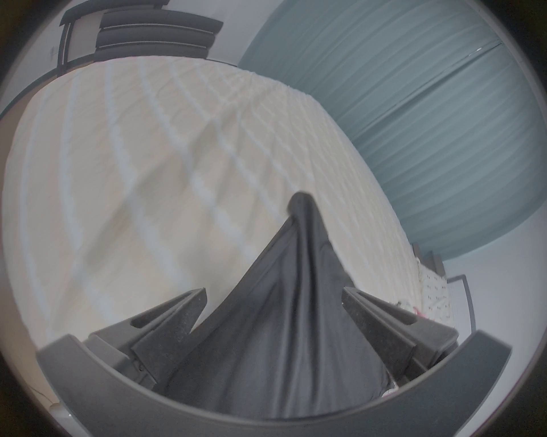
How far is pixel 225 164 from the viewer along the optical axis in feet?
0.653

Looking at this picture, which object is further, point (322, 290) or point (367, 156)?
point (367, 156)

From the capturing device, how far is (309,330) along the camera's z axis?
0.169 meters

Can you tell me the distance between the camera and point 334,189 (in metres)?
0.377

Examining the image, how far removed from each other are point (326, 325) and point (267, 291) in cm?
11.8

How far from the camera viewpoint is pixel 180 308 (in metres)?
0.062

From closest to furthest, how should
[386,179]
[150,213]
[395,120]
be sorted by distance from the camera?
1. [150,213]
2. [395,120]
3. [386,179]

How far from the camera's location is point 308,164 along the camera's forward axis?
13.53 inches

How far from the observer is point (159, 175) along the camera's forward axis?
0.137 metres

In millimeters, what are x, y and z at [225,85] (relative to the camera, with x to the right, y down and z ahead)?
(-121, -336, 285)

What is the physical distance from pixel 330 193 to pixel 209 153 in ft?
0.930

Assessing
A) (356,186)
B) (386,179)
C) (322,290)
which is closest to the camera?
(322,290)

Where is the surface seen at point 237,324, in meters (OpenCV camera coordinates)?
(-0.034, 0.101, 0.121)

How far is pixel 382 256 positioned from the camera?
427 millimetres

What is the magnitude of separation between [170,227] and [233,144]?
164 mm

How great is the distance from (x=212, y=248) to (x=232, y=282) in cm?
4.2

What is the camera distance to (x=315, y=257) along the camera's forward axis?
209mm

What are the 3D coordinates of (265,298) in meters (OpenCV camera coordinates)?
(-0.008, 0.089, 0.153)

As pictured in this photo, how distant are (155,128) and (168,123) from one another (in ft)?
0.070

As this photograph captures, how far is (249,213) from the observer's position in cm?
19.3

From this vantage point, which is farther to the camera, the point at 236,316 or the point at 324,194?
the point at 324,194

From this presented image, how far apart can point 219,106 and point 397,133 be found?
1.399 m

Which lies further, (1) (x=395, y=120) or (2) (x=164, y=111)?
(1) (x=395, y=120)
